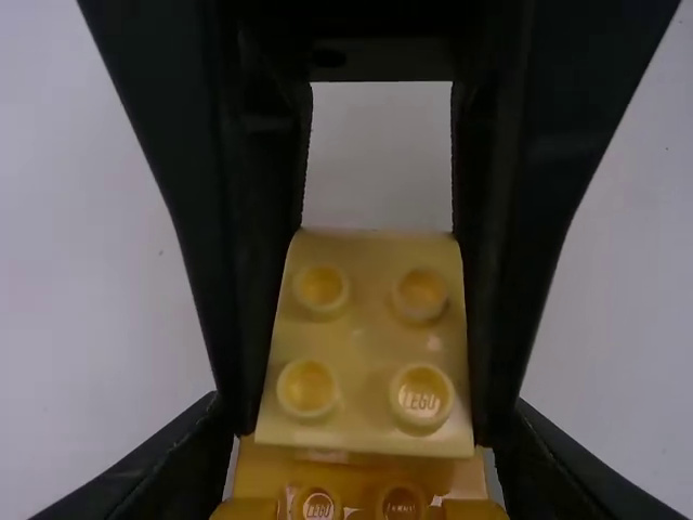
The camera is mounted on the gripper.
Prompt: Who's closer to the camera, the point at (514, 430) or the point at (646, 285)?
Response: the point at (514, 430)

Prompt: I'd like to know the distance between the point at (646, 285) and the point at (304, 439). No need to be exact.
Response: 5 in

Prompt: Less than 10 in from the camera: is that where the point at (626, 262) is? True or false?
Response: true

